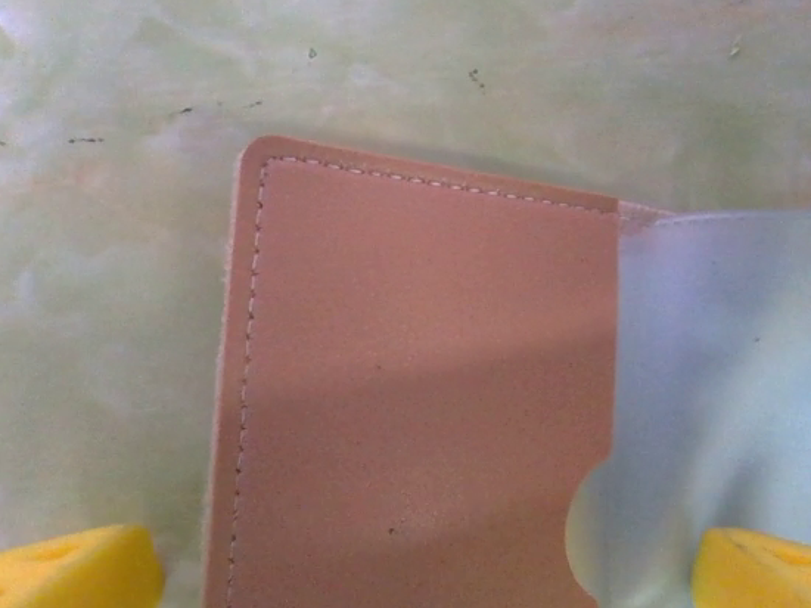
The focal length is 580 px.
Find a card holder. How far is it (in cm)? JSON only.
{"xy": [415, 394], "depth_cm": 8.8}
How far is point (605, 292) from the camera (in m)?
0.095
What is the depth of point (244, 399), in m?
0.083
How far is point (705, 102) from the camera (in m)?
0.106
